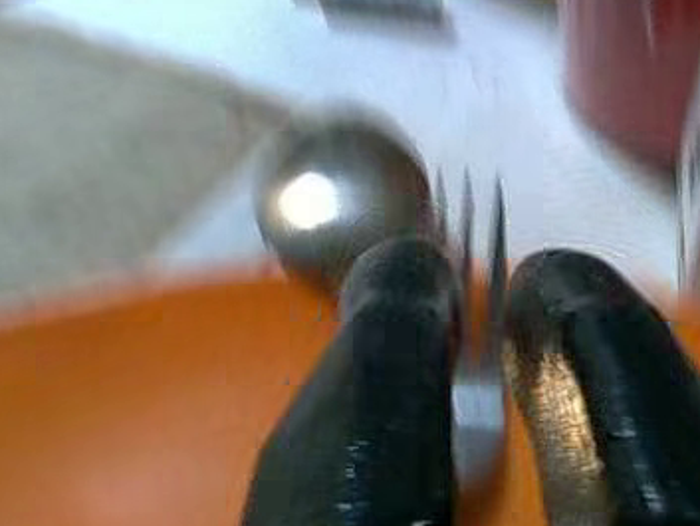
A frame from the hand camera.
For the spot at pixel (123,473) versus the spot at pixel (310,237), the deeper object is the spot at pixel (310,237).
In the depth comparison of the spot at pixel (393,417) and the spot at pixel (54,320), the closer one is the spot at pixel (393,417).
The camera is separated from the spot at pixel (246,284) by 7 inches.
The spot at pixel (344,169) sits 8 inches from the camera.
A straight line from the spot at pixel (393,417) to the spot at pixel (110,120) would be 8 inches long.
From where the picture was taken, the spot at pixel (110,120) is about 10 inches away.
